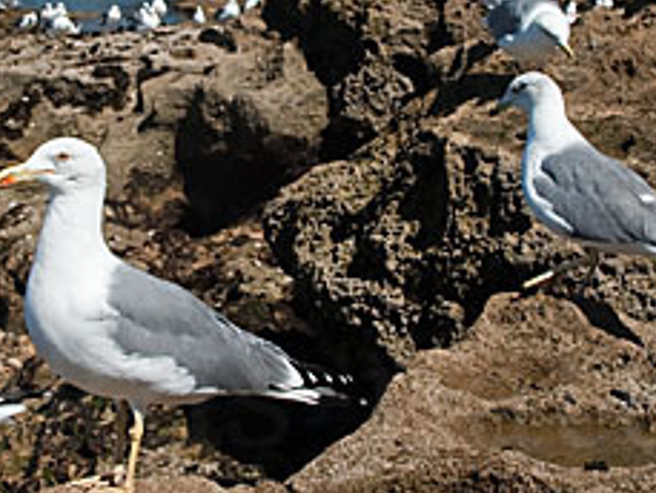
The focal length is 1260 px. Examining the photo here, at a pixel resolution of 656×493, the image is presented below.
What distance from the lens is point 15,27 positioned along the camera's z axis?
750 inches

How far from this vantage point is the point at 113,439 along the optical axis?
4608 millimetres

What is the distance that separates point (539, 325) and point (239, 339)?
1013 mm

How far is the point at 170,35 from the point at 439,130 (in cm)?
705

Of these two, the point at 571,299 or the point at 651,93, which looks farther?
the point at 651,93

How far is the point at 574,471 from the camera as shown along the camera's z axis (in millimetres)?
3488

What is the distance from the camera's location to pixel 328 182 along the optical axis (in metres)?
5.35

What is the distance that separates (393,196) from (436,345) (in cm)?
67

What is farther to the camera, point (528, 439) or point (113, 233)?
point (113, 233)

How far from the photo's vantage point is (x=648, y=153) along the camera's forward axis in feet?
16.4

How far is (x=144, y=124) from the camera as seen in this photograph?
8785mm

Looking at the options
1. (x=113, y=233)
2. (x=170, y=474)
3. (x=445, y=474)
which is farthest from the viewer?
(x=113, y=233)

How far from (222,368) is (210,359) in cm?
5

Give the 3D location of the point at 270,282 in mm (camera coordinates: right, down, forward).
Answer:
(-260, 159, 5686)

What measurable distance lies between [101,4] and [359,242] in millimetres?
19376

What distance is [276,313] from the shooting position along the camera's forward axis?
17.9 feet

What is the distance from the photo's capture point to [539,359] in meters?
4.18

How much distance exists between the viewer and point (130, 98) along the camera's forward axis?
950cm

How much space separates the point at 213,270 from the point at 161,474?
1997mm

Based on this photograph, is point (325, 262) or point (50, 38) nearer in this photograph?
point (325, 262)

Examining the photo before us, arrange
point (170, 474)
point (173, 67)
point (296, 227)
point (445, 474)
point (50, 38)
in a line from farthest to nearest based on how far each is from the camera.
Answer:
point (50, 38)
point (173, 67)
point (296, 227)
point (170, 474)
point (445, 474)

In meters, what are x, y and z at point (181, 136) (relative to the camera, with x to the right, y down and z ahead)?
(-1.01, -0.76, 8.62)

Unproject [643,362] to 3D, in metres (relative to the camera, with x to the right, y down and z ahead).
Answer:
(0.98, 0.36, 4.10)
